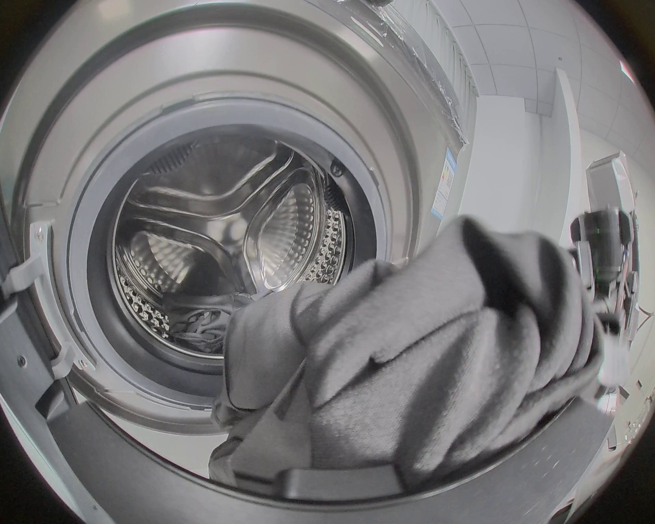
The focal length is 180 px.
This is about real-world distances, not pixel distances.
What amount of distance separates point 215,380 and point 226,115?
282 mm

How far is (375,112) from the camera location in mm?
134

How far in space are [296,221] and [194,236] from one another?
0.261 metres

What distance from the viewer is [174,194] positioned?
27.2cm

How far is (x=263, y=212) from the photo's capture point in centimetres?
39.5

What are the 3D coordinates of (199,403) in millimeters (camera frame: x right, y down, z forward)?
(-151, 168, 145)

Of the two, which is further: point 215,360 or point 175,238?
point 175,238

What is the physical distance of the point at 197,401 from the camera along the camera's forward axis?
144 millimetres

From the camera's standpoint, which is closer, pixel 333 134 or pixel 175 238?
pixel 333 134

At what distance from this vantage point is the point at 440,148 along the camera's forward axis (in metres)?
0.206

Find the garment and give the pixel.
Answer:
[423, 355]

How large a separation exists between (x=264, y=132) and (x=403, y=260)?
0.814 ft

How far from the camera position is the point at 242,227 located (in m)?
0.364

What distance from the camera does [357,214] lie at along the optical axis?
0.202 meters

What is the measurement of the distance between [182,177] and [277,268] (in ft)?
1.061

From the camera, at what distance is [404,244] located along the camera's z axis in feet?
0.823

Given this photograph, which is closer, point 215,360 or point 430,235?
point 215,360

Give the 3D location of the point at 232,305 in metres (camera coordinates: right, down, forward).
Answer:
(-0.171, 0.080, 0.294)
